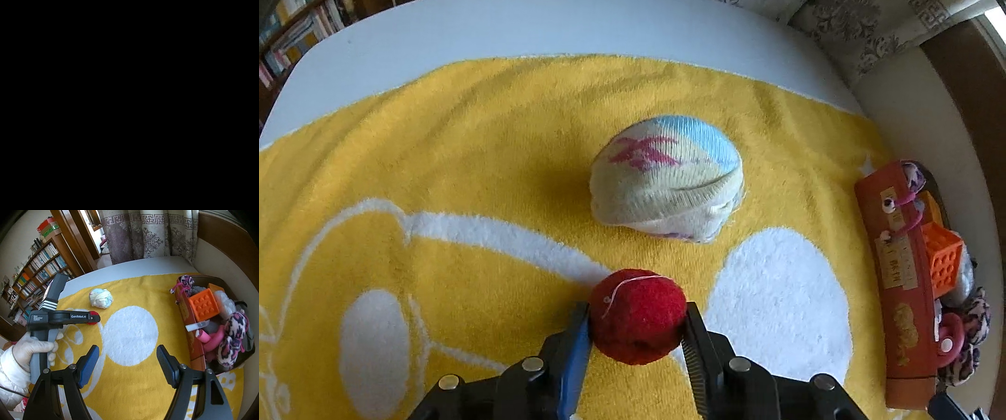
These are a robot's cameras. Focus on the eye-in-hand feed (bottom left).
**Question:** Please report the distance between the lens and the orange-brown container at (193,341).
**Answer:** approx. 15.3 centimetres

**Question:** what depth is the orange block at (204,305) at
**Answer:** approx. 14.5 centimetres

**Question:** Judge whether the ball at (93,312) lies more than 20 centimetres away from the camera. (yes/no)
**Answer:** yes

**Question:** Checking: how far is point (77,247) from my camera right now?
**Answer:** approx. 97.8 centimetres

